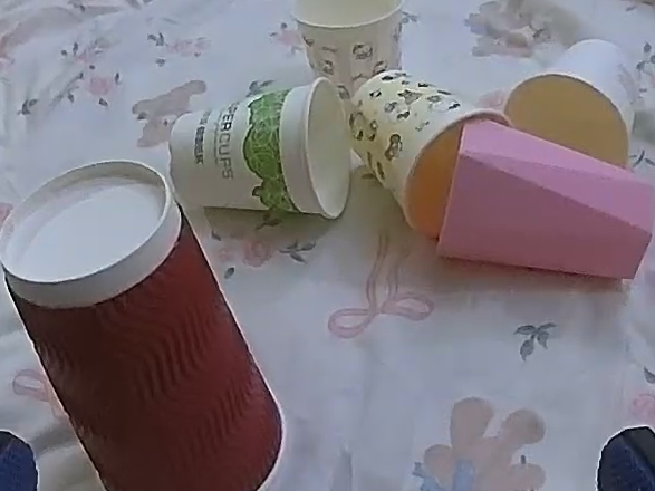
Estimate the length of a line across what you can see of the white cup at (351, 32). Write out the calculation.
Actual size ~ 6.1 cm
Edges: (305, 48), (403, 14)
Size in the image = sqrt((403 - 305)**2 + (48 - 14)**2) = 104 px
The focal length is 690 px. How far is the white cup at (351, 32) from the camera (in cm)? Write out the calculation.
Depth = focal length * actual size / size in the image = 690 * 6.1 / 104 = 40.5 cm
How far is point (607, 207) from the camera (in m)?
0.287
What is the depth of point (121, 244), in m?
0.195
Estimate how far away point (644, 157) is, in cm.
35.2
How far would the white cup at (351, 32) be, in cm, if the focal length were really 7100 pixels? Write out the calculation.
Depth = focal length * actual size / size in the image = 7100 * 6.1 / 104 = 416.4 cm
